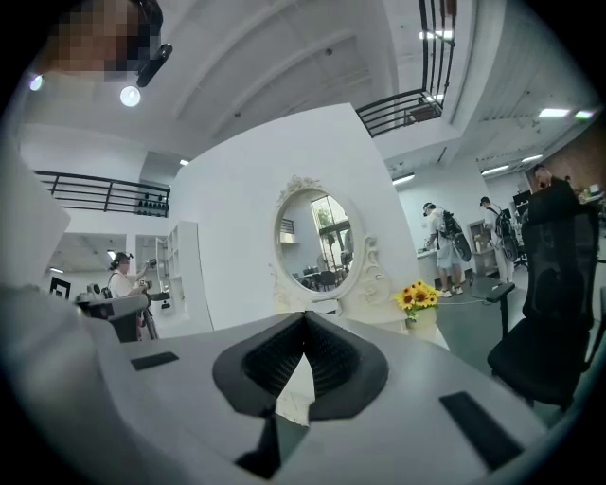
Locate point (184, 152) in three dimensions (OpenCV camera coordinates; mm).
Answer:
(-4064, -3047, 3512)

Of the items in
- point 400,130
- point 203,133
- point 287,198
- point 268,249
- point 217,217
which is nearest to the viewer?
point 287,198

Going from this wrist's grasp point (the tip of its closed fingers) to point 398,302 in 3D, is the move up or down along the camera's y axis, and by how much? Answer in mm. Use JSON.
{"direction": "down", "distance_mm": 185}

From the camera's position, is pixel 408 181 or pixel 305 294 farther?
pixel 408 181

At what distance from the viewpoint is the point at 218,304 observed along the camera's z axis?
4.206 ft

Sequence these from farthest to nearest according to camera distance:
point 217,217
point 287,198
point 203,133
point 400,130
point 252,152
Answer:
point 203,133
point 400,130
point 217,217
point 252,152
point 287,198

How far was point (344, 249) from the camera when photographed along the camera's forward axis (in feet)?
2.280

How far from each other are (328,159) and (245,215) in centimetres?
71.6

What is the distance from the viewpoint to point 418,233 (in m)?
2.672

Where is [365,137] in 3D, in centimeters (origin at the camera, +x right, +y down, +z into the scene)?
(33.2, -57.3, 65.1)

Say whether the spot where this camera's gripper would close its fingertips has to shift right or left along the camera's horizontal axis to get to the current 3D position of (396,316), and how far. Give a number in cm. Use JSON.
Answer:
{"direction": "right", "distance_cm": 34.3}

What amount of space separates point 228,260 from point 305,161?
1.003 m

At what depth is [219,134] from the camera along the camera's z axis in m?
3.624

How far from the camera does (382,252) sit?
60.6cm

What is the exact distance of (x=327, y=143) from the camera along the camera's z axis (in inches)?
29.38

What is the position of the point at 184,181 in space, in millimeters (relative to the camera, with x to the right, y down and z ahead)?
(-2185, -1104, 2038)

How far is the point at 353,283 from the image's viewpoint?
0.623m

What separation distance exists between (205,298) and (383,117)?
4.096m

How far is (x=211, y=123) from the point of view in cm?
327.8

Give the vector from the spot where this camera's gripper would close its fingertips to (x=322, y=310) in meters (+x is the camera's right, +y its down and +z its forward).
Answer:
(0.088, 0.255, 0.503)

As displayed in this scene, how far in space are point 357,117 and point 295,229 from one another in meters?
0.784

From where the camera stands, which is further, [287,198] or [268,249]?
[268,249]

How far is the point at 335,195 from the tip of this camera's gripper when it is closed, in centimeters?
65.5

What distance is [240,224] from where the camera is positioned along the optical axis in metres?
1.087

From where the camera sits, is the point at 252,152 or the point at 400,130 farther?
the point at 400,130

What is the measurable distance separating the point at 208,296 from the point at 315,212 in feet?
4.945

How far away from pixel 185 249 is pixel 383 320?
193.0 centimetres
